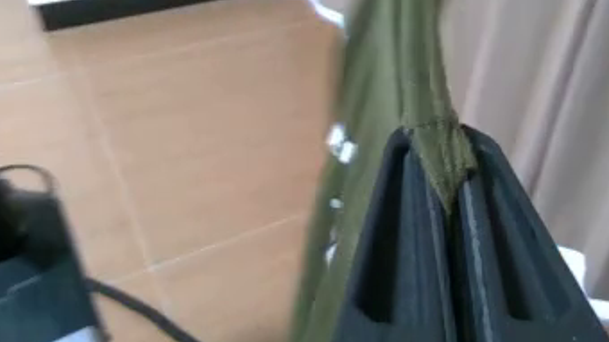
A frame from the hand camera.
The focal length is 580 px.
From the camera, how far is point (x=475, y=68)?
1: 115 centimeters
2: 70 centimeters
=> 1
What's the camera depth reading for point (x=581, y=185)?
1: 49 centimeters
2: 104 centimeters
=> 2
the depth at point (x=144, y=213)?
1: 247 centimeters
2: 133 centimeters
3: 457 centimeters
=> 2
